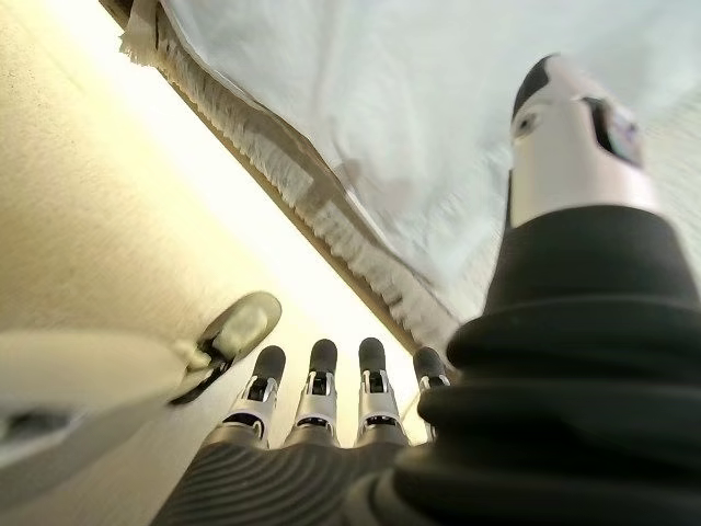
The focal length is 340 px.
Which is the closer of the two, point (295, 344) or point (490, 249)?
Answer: Point (490, 249), by the look of it.
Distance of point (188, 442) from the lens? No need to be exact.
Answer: Looks like 436 millimeters.
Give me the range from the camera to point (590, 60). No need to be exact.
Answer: It's about 189 millimeters away.
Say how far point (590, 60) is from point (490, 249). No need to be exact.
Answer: 121 millimeters
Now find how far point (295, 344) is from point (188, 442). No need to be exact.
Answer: The distance is about 179 millimeters.
